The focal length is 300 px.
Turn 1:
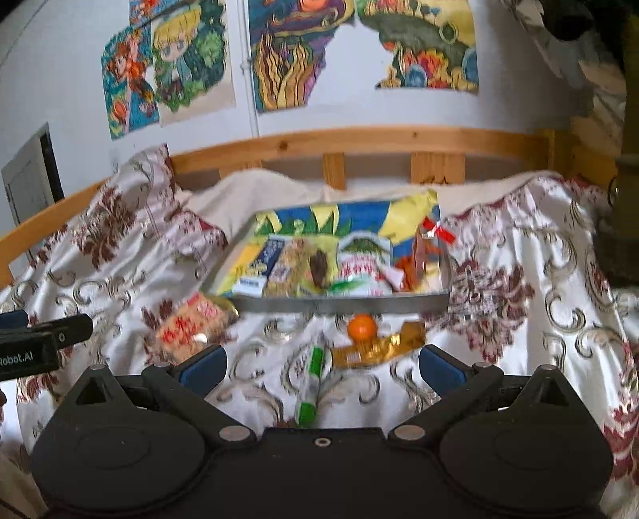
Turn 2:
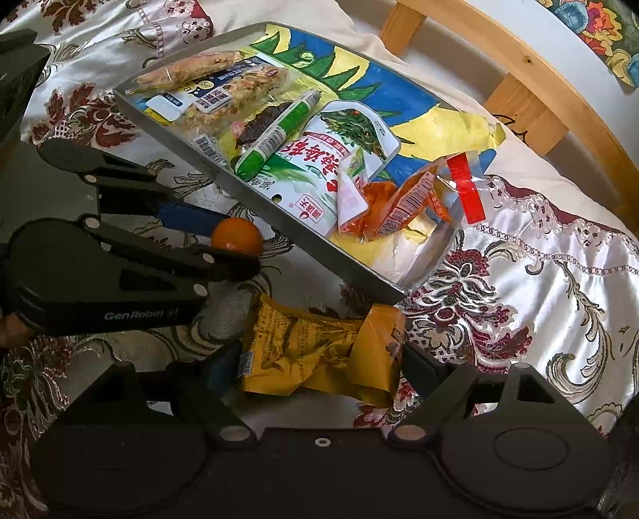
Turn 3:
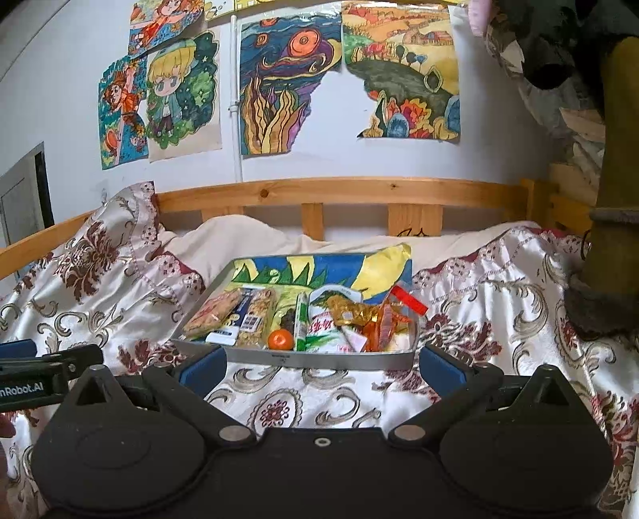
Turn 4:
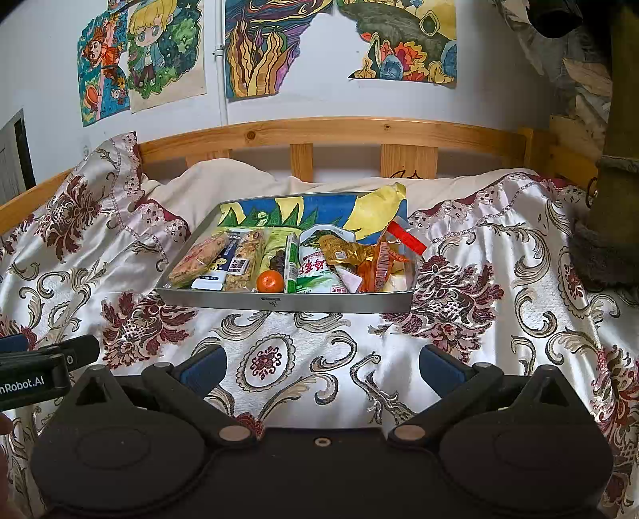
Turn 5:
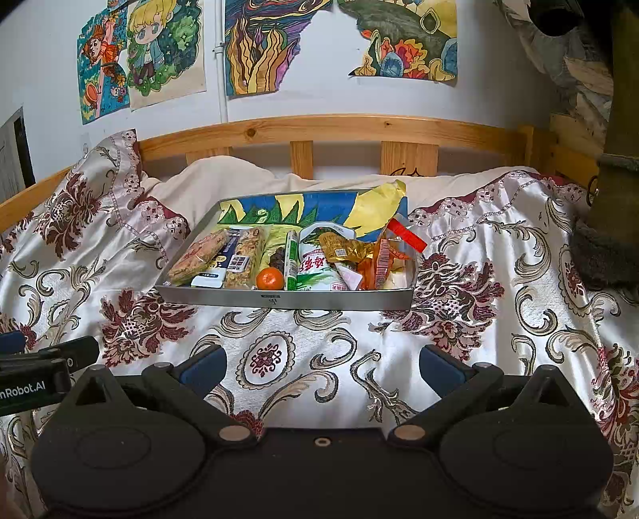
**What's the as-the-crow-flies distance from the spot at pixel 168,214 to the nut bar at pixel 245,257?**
Approx. 22.9 centimetres.

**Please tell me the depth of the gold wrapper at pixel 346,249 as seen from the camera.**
Approx. 38.6 centimetres.

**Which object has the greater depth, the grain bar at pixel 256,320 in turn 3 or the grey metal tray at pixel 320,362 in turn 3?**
The grain bar.

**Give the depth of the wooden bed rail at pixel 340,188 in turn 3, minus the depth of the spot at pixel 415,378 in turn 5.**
37.8 centimetres.

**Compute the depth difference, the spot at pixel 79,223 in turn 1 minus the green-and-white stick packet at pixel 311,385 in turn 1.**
Approx. 19.4 centimetres.

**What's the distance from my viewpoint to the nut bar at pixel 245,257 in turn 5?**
Approx. 40.6 centimetres.

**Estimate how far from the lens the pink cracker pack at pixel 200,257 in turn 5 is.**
Approx. 39.2 centimetres.

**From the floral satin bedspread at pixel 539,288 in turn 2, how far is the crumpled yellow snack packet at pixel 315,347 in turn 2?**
Approx. 21.4 centimetres.

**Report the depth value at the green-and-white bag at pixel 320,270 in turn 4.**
Approx. 38.8 centimetres.

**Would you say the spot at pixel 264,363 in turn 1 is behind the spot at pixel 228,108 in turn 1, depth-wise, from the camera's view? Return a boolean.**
False

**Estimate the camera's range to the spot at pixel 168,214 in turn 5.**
Approx. 50.5 centimetres.

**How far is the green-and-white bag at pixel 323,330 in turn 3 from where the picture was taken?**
Approx. 40.8 centimetres.

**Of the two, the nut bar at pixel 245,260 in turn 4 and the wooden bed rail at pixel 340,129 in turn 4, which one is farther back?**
The wooden bed rail.

